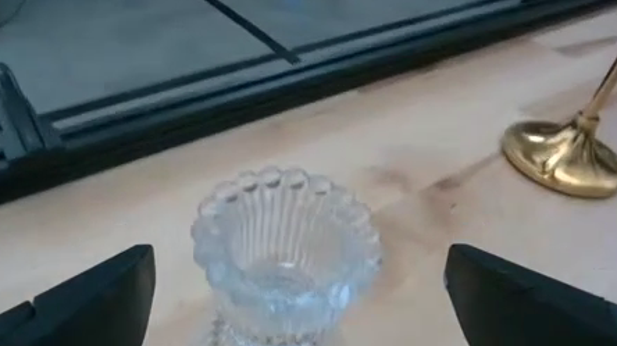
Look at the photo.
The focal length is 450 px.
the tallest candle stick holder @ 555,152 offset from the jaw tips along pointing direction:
16.9 cm
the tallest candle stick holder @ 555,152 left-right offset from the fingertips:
Right 16.9 cm
